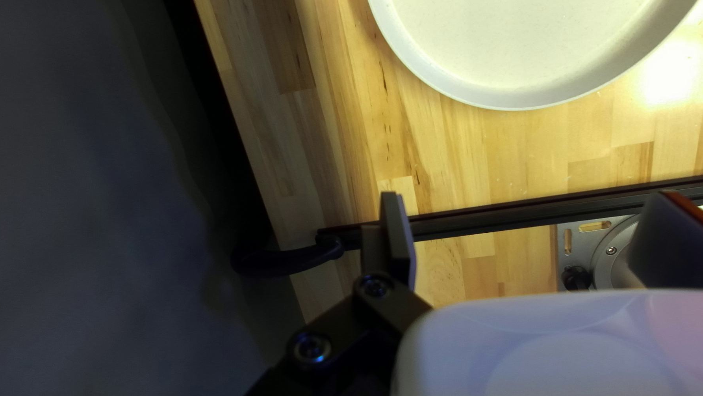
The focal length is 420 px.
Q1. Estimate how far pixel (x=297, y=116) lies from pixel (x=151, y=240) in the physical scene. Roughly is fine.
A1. 7 inches

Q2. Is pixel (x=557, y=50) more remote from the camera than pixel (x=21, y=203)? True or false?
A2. true

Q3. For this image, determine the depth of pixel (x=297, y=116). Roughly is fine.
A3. 15 inches

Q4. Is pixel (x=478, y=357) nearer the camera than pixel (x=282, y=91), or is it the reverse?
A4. pixel (x=478, y=357)

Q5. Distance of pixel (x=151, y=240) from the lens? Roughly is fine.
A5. 16 inches

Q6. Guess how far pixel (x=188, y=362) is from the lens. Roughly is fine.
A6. 17 inches

